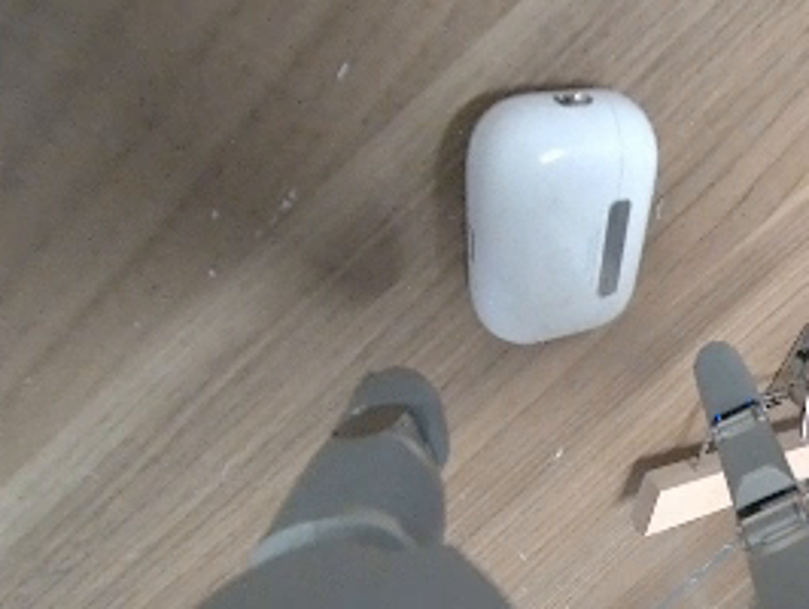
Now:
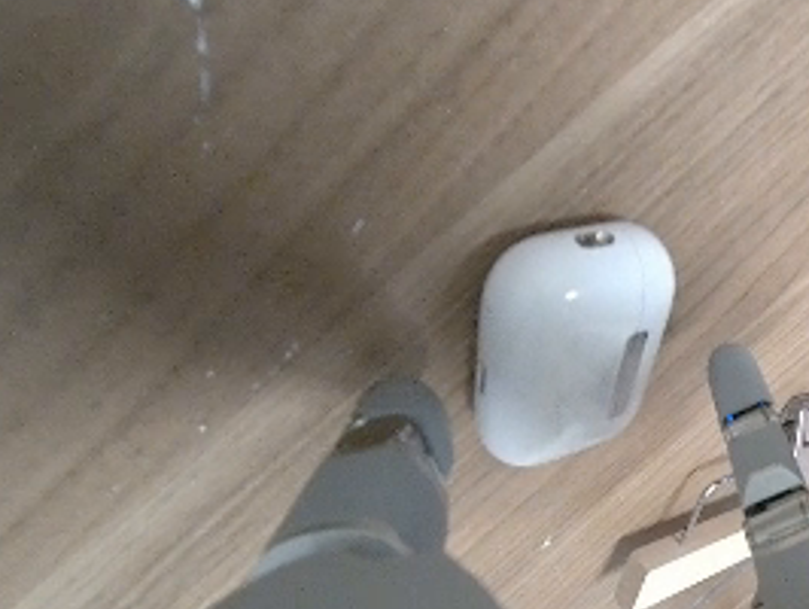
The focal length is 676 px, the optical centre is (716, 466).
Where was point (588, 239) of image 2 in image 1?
[566, 98]
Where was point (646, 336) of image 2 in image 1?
[629, 204]
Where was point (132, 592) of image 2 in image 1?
[160, 440]
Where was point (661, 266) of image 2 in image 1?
[641, 132]
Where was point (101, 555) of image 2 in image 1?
[129, 395]
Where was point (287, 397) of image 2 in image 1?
[288, 251]
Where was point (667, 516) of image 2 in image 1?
[682, 442]
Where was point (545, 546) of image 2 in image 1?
[559, 456]
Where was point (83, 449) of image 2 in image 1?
[104, 278]
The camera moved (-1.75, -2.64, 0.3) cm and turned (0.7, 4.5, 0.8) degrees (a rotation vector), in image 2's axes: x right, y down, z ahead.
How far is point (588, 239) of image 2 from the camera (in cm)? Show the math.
Match in image 1: (566, 98)
Lens distortion: small, but non-square pixels can throw off triangulation
Depth ≈ 13.8 cm
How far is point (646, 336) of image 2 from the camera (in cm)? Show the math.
Match in image 1: (629, 204)
Lens distortion: small, but non-square pixels can throw off triangulation
Depth ≈ 15.3 cm
